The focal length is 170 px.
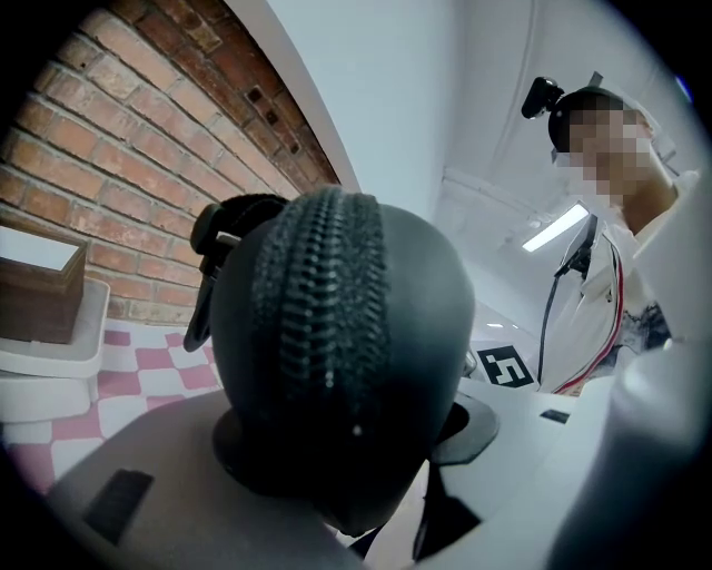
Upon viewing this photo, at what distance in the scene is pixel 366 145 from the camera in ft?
1.513

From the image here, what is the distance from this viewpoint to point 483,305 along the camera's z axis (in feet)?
10.009

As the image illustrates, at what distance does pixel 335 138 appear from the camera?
0.376 metres

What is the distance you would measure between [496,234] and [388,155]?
2459mm

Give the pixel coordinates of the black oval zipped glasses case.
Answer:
(324, 333)

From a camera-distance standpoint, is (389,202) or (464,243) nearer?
(389,202)

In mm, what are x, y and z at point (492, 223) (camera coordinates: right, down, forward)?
(1955, -934, 1915)

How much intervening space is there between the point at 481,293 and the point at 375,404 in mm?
3907

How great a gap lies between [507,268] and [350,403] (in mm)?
3602

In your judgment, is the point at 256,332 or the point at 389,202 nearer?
the point at 256,332

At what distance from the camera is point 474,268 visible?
2.902 metres

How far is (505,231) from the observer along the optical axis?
1862 mm

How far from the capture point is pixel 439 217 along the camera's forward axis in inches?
101.80

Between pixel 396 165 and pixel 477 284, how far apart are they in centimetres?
326.7

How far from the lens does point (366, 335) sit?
0.161ft

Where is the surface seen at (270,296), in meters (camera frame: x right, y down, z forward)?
(-0.026, 0.002, 0.050)

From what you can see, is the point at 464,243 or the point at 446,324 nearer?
the point at 446,324

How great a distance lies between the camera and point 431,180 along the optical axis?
4.381 feet
